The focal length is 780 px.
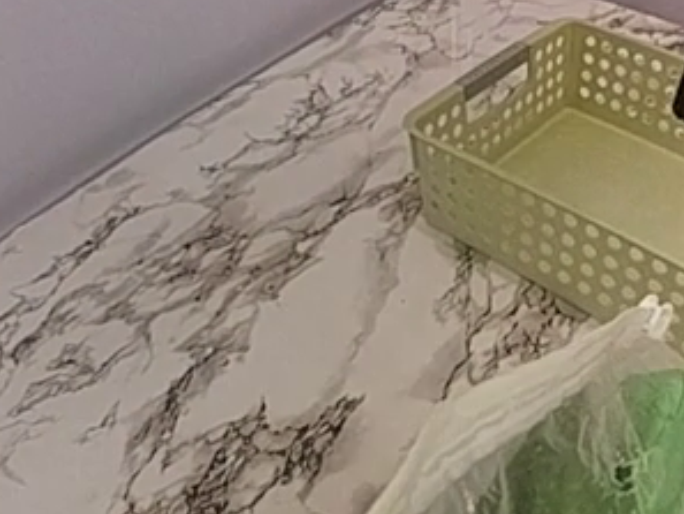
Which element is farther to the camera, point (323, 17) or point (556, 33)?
point (323, 17)

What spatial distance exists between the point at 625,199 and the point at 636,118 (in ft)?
0.29

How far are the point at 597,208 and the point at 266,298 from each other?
0.24 metres

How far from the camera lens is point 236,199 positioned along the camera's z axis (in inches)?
23.00

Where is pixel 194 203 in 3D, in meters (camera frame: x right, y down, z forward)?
(-0.112, -0.041, 0.586)

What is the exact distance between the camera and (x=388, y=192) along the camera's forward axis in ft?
1.88

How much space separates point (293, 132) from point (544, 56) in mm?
215

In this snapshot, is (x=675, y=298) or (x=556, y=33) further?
(x=556, y=33)

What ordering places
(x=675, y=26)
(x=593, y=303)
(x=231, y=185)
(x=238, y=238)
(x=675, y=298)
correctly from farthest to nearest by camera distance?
(x=675, y=26)
(x=231, y=185)
(x=238, y=238)
(x=593, y=303)
(x=675, y=298)

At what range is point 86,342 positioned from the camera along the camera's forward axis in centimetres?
49.1

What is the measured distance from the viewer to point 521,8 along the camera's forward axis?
781mm

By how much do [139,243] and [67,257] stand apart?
56mm

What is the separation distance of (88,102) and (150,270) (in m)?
0.18

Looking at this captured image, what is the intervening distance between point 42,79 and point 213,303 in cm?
24.1

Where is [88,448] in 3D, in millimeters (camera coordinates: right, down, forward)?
(-148, 112, 430)

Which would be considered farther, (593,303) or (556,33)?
(556,33)

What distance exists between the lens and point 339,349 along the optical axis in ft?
1.54

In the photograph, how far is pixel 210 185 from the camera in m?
0.60

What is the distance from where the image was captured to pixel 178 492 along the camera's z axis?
0.40m

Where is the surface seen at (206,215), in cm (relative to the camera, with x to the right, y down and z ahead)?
(-10.1, -3.1, 57.4)

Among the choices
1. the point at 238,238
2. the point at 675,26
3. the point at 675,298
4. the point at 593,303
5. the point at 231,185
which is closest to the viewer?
the point at 675,298

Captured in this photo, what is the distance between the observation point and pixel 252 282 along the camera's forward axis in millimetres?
517

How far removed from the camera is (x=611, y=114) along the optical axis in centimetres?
60.4
